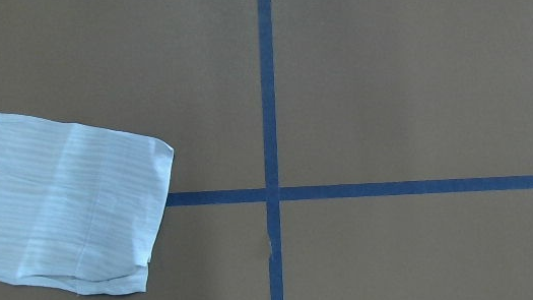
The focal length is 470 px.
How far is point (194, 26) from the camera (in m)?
0.349
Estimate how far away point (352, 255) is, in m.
0.351
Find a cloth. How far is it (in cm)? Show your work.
Position in the image: (67, 196)
Opposite edges: (49, 286), (73, 123)
Apparent size = √((73 - 49)² + (286 - 123)²) = 165 px
Real size ≈ 12.0 cm
Depth = focal length · real size / apparent size = 470 · 12.0 / 165 = 34.2 cm
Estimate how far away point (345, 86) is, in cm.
35.2
